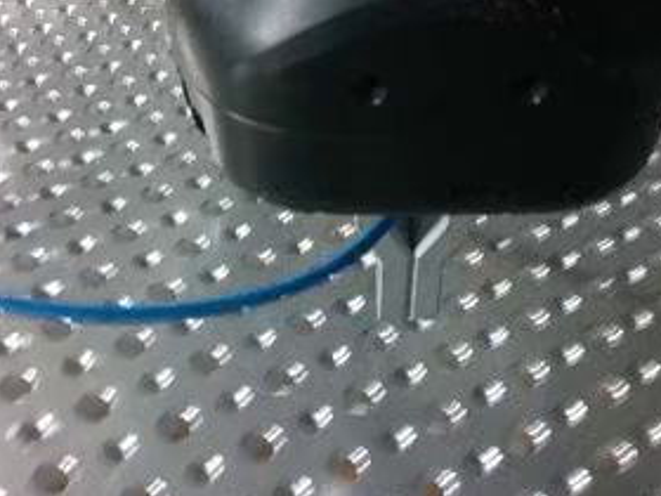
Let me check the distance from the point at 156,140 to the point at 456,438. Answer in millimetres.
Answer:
151 mm.
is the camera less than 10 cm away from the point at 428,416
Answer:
Nope.
